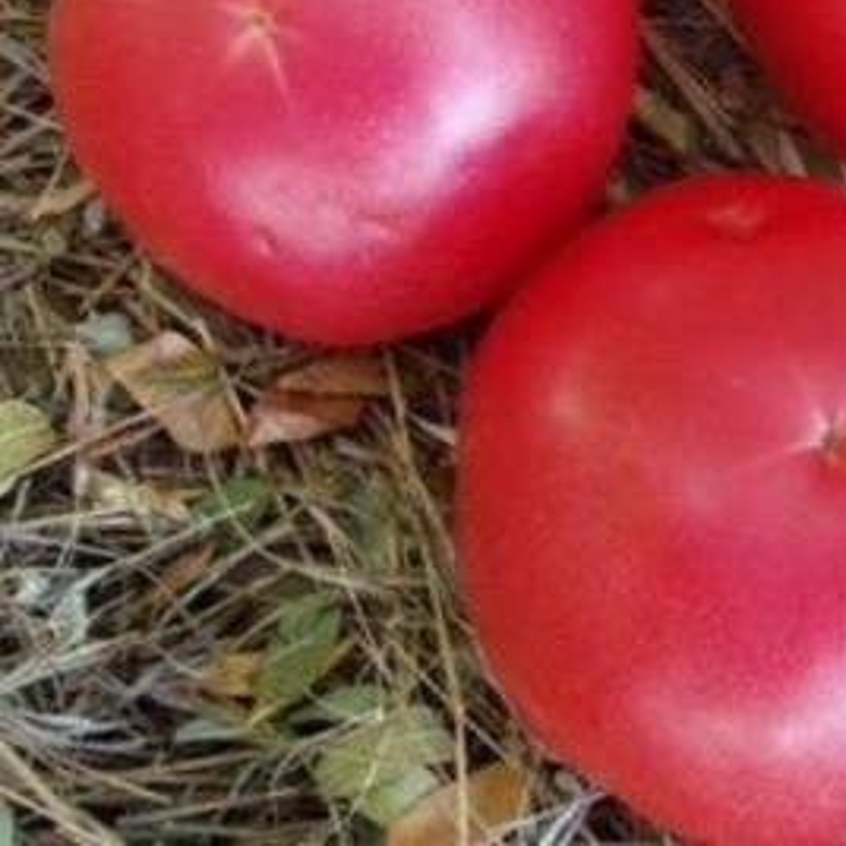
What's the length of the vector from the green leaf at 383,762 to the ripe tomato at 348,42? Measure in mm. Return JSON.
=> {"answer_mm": 113}
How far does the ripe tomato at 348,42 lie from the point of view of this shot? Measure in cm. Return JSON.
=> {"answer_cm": 55.4}
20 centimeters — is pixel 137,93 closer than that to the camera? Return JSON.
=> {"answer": false}
